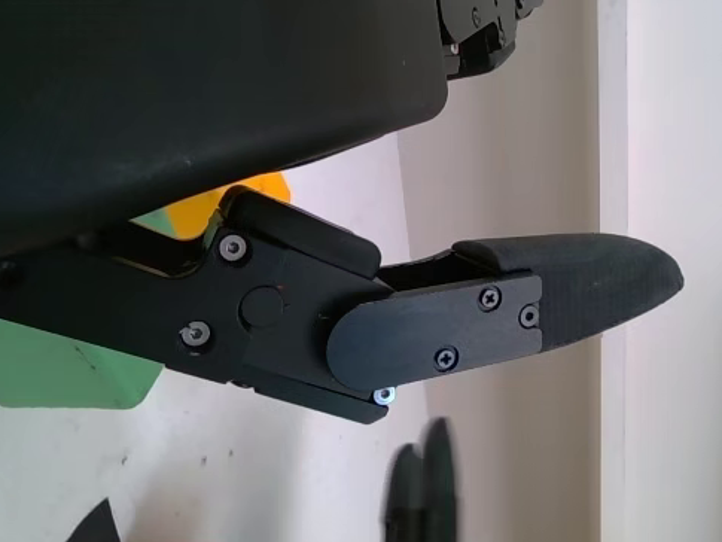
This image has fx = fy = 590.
depth from camera for the spot at pixel (624,137)
0.535 meters
distance camera the spot at pixel (526,460)
0.691 meters
Say which is nearer to the lens: the spot at pixel (667,511) or the spot at pixel (572,11).
the spot at pixel (572,11)
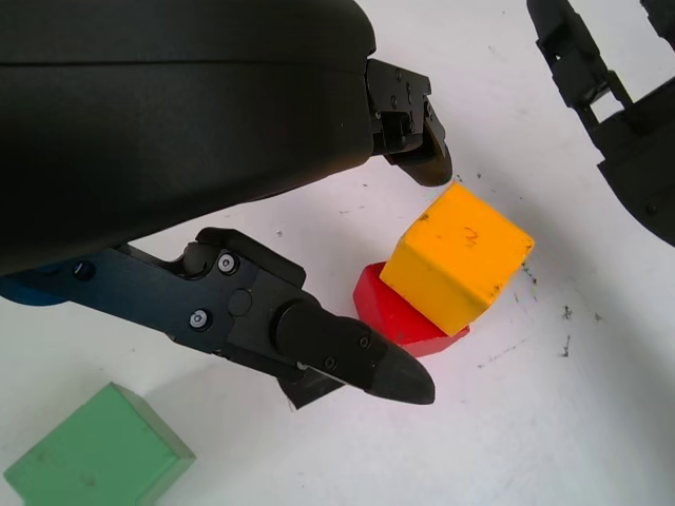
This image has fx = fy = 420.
depth from camera for the spot at pixel (650,47)
0.435 meters
distance camera the spot at pixel (603,131)
0.263 meters
Say which is nearer to the lens: the spot at pixel (168,359) or the spot at pixel (654,276).
the spot at pixel (168,359)
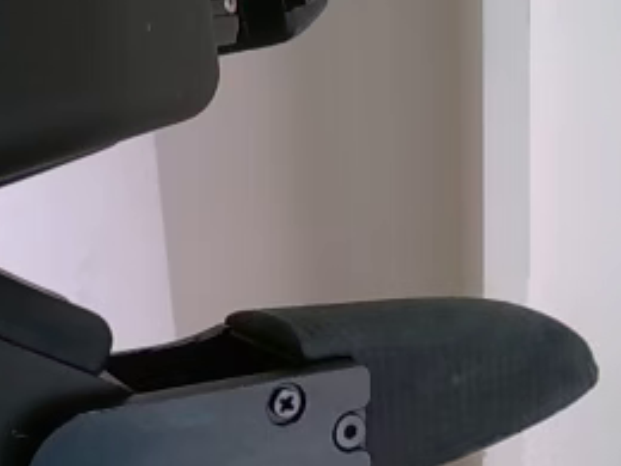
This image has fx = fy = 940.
depth from camera for the spot at pixel (84,338)
0.084 meters
distance camera the spot at pixel (192,316)
0.606 meters
